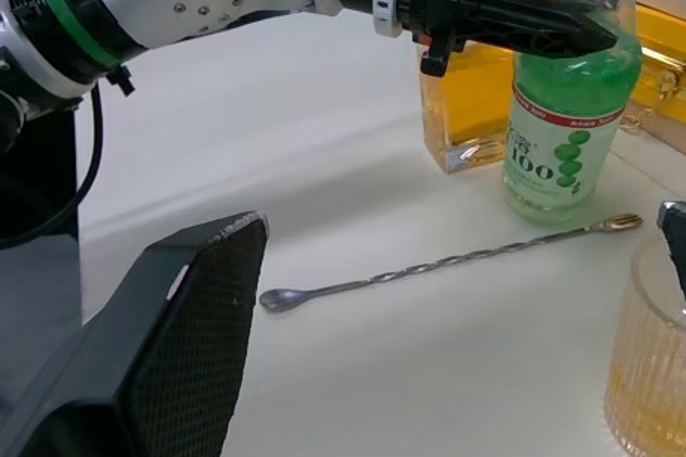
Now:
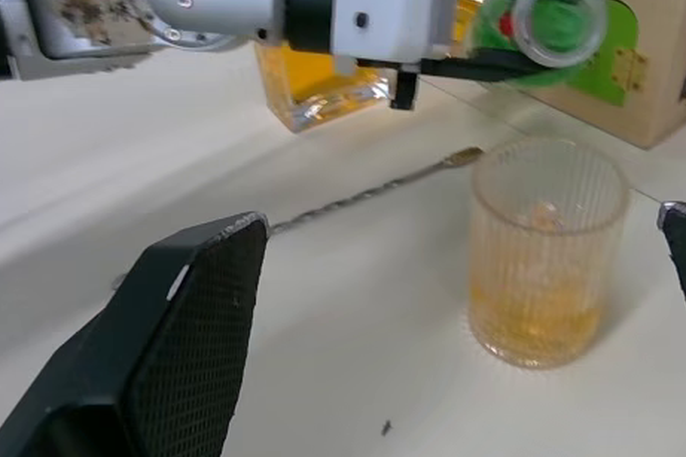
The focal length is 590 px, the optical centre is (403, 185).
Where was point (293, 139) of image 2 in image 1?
[446, 179]
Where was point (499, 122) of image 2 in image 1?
[664, 190]
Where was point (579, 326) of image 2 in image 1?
out of view
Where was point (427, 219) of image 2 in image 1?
[572, 285]
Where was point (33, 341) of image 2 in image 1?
hidden
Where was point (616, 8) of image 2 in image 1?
out of view
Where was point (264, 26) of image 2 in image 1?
moved
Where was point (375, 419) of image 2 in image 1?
out of view
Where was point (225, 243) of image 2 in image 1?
on the gripper
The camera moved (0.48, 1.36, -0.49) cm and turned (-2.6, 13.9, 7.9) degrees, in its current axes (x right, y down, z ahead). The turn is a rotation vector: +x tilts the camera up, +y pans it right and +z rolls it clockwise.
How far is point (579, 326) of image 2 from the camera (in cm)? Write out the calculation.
In image 1: out of view, so can't triangulate
Depth by eye ≈ 27.9 cm
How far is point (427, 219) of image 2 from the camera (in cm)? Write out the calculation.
In image 1: (572, 285)
Lens distortion: small
Corrected for the turn = (572, 285) rotated by (2.6, -13.9, -7.9) degrees = (434, 241)
Parallax in y = 241 - 219 = 22 px
Pixels from centre = 241 - 185 = 56 px
Depth = (focal length * move down - pixels from centre * move ahead) / parallax = (590 * 1.36 - 56 * (-0.49)) / 22 = (802.4 - (-27.44)) / 22 = 829.84 / 22 = 37.7 cm
